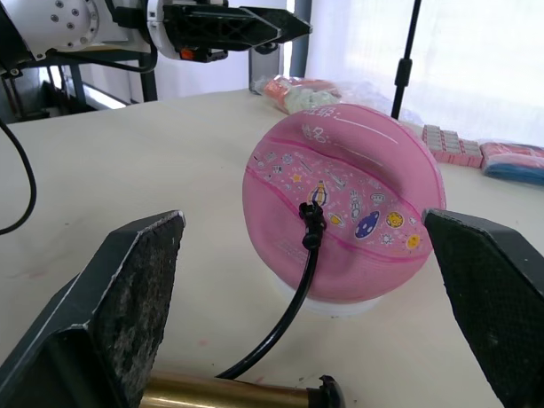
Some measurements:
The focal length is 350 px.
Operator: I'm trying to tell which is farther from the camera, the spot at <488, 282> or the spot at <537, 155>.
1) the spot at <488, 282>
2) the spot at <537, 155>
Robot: 2)
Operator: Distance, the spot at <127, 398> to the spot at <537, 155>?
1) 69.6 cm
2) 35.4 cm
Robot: 1)
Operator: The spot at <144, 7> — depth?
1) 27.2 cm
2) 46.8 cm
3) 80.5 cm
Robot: 1)
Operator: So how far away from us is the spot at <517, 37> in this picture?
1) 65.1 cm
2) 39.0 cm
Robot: 1)
